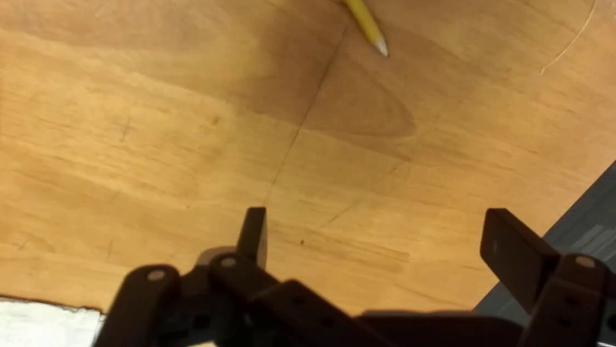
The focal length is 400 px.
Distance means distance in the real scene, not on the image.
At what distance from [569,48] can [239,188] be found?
22.1 centimetres

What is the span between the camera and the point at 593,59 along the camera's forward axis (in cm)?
25.1

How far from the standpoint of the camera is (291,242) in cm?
30.7

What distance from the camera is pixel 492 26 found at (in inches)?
9.06

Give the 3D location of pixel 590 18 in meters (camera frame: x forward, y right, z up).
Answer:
(0.235, 0.163, 0.089)

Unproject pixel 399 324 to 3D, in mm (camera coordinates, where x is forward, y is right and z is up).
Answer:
(95, 21, -35)

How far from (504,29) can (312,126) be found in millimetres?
123

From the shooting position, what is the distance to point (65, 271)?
0.968ft

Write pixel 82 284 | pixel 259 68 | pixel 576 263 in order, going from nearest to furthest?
pixel 576 263 < pixel 259 68 < pixel 82 284

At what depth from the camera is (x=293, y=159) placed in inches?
10.41

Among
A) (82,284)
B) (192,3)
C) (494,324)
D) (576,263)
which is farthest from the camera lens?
(82,284)

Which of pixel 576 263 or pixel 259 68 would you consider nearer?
pixel 576 263

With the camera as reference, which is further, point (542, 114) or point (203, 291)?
point (542, 114)

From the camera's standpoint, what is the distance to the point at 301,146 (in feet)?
0.85

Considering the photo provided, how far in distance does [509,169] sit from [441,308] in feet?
0.51

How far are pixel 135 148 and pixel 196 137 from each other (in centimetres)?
3.8

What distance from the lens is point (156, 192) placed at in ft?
0.87

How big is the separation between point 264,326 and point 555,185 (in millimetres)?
291

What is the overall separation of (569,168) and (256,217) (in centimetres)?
26.0

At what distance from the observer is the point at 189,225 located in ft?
0.93

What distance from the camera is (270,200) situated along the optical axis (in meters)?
0.28

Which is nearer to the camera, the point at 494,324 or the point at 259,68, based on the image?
the point at 494,324

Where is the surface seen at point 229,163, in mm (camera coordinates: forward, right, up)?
(260, -50, 7)
